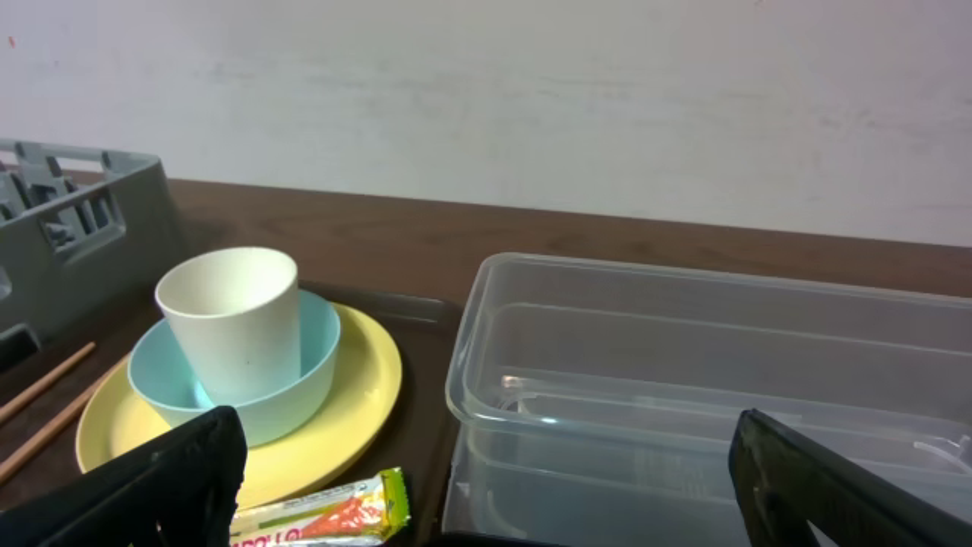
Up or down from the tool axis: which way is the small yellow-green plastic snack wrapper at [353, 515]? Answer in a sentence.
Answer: In the gripper frame, pointing straight at the small yellow-green plastic snack wrapper at [353, 515] requires the gripper to move down.
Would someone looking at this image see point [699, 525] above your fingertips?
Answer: No.
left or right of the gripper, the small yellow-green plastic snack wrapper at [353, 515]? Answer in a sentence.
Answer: To grasp the small yellow-green plastic snack wrapper at [353, 515], the jaws have to slide left.
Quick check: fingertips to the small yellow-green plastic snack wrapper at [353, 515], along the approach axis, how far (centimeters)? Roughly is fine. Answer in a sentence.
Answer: Counting only the direction the gripper points, the small yellow-green plastic snack wrapper at [353, 515] is ahead of the jaw tips by 10 cm.
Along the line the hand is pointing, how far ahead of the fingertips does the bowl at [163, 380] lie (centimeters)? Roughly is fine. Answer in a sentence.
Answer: The approach-axis offset between the TCP and the bowl at [163, 380] is 16 cm.
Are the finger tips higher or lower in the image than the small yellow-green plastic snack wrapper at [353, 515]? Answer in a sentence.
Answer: The finger tips are higher in the image.
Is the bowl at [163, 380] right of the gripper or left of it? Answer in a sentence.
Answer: To bring the tool in line with the bowl at [163, 380], nudge it left.
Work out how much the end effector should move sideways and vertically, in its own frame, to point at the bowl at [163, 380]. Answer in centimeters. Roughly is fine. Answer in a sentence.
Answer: To center the bowl at [163, 380] on the tool axis, the gripper moves 19 cm left and 11 cm down.
